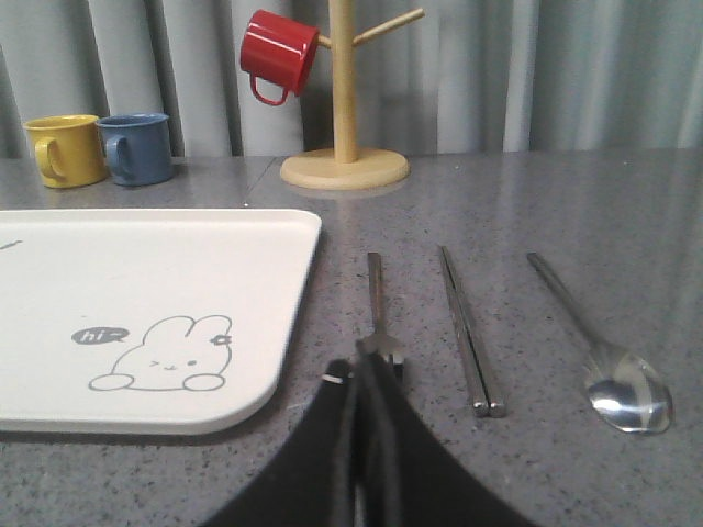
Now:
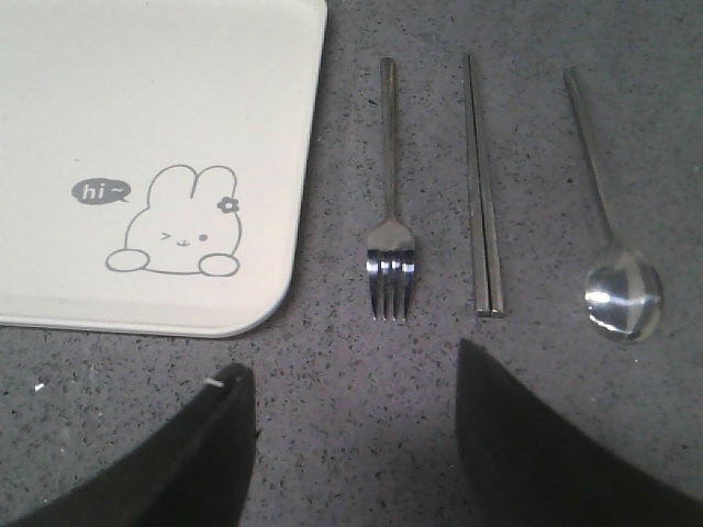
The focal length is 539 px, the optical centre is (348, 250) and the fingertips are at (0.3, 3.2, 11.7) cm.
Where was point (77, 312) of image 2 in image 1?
[46, 421]
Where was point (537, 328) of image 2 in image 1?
[543, 425]
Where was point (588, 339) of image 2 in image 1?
[601, 433]
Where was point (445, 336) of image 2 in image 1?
[444, 434]
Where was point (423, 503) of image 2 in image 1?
out of view
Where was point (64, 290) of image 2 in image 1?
[39, 406]
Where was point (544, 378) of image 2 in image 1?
[560, 468]
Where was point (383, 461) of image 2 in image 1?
out of view
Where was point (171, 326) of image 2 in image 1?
[143, 430]
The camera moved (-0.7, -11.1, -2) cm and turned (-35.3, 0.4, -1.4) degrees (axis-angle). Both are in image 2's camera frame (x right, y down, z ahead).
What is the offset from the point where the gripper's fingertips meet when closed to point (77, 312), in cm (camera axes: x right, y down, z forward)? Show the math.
In image 1: (46, 421)
Lens distortion: small
Corrected for the turn = (46, 421) rotated by (35.3, -0.4, 1.4) degrees = (40, 70)
Shift in y = 70 - 312 = -242 px
Pixels from centre = 70 - 250 = -180 px
Depth = (focal length * move down - pixels from centre * move ahead) / shift = (539 * (-11.1) - (-180) * (-2)) / (-242) = (-5982.9 - 360) / (-242) = -6342.9 / (-242) = 26.2 cm
Right of the camera: about -13.0 cm
Down from the camera: about 3.0 cm
Offset = (right, down, depth) - fingertips = (-13.0, 3.0, 26.2) - (0.3, 3.2, 11.7) = (-13.3, -0.2, 14.5) cm
Between the fingers? no
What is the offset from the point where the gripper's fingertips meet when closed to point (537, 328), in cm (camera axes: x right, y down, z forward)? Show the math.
In image 1: (543, 425)
Lens distortion: small
Corrected for the turn = (543, 425) rotated by (35.3, -0.4, 1.4) degrees = (537, 87)
Shift in y = 87 - 328 = -241 px
Pixels from centre = 87 - 250 = -163 px
Depth = (focal length * move down - pixels from centre * move ahead) / shift = (539 * (-11.1) - (-163) * (-2)) / (-241) = (-5982.9 - 326) / (-241) = -6308.9 / (-241) = 26.2 cm
Right of the camera = (x - centre x) * depth / focal length = (537 - 348) * 26.2 / 539 = 9.2 cm
Down from the camera = (y - centre y) * depth / focal length = (328 - 250) * 26.2 / 539 = 3.8 cm
Offset = (right, down, depth) - fingertips = (9.2, 3.8, 26.2) - (0.3, 3.2, 11.7) = (8.9, 0.6, 14.5) cm
Between the fingers? no
